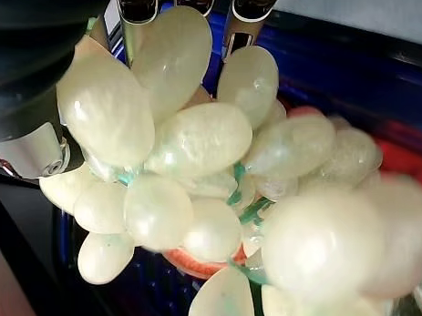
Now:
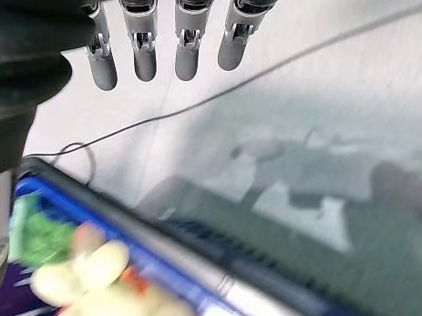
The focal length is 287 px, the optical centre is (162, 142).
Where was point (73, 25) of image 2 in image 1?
on the gripper
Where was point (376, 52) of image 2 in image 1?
out of view
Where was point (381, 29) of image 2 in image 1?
out of view
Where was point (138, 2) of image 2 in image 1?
on the gripper
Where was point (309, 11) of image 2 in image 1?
out of view
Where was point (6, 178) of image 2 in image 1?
on the gripper
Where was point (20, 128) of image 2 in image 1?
on the gripper
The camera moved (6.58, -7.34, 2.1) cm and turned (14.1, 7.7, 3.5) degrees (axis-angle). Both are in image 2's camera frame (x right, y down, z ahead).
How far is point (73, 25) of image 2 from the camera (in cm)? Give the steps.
Match in image 1: it moves with the camera, so can't triangulate
Depth by eye ≈ 5.6 cm
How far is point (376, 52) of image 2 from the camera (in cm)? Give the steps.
Match in image 1: out of view, so can't triangulate
Depth by eye ≈ 47.7 cm
